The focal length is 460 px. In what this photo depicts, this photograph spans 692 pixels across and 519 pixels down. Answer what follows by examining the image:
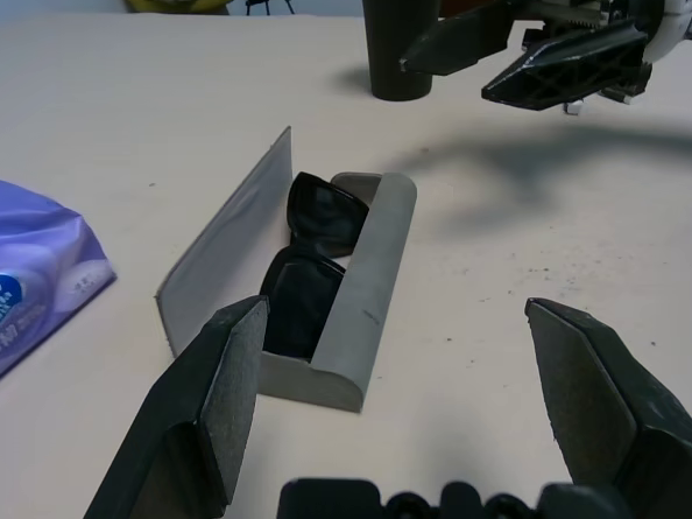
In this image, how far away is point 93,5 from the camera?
144.3cm

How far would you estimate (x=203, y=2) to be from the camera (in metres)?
1.44

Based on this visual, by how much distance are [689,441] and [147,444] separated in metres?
0.08

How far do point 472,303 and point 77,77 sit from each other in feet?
1.91

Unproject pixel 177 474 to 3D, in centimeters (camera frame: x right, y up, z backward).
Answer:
(-2.7, -3.5, -7.3)

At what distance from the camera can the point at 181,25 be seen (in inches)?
29.47

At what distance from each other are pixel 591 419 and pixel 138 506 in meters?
0.08

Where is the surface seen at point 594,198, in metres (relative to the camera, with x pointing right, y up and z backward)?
(0.154, 0.038, -0.280)

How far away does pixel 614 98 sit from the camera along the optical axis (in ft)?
1.28

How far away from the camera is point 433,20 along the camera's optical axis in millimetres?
392

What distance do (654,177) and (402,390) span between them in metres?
0.23

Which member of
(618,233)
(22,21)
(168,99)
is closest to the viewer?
(618,233)

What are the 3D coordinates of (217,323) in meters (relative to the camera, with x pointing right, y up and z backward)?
(-0.028, -0.014, -0.099)

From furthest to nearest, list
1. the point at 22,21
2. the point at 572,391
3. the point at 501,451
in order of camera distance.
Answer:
the point at 22,21 > the point at 501,451 > the point at 572,391

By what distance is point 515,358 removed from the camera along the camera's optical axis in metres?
0.19

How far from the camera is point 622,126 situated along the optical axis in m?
0.35

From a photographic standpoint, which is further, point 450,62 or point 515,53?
point 515,53

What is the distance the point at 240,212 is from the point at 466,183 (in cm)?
15.6

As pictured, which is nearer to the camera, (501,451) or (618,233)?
(501,451)

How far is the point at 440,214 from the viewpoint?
0.28 meters

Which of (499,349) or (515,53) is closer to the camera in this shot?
(499,349)

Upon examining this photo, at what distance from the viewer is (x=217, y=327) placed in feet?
0.32

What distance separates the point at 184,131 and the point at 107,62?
0.986ft
